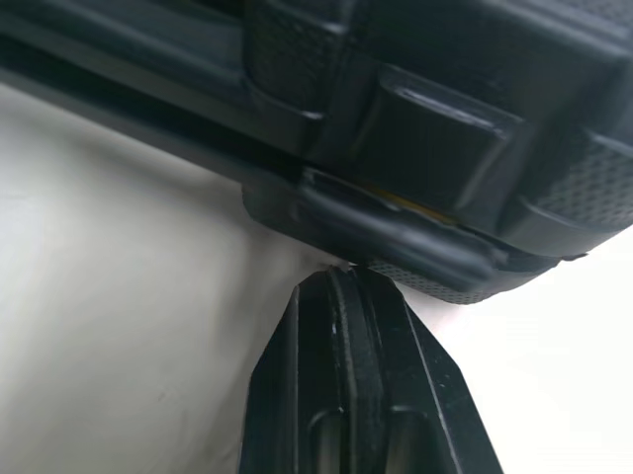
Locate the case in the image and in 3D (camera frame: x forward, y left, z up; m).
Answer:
(297, 59), at (0.049, 0.002, 0.023)

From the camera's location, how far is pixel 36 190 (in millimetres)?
92

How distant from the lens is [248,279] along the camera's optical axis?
0.303 feet

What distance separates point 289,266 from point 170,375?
3.6 centimetres

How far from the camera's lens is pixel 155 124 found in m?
0.061

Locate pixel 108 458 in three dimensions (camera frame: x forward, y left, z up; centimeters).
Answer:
(7.6, 4.1, -4.4)

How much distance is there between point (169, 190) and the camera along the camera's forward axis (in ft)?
0.317

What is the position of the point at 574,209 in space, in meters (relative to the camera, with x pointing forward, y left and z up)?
(0.052, -0.035, 0.004)

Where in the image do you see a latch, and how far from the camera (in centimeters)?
(436, 132), 5.1 centimeters

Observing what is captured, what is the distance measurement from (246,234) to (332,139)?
0.155 feet

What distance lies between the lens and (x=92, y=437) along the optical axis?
7.6 cm

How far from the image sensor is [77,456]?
0.076 meters

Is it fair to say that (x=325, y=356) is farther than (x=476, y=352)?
No

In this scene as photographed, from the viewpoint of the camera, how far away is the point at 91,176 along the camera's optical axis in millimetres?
95

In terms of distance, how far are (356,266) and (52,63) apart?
2.48 inches

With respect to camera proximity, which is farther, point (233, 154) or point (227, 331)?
point (227, 331)

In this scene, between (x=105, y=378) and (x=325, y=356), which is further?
(x=105, y=378)

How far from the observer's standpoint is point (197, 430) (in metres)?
0.080
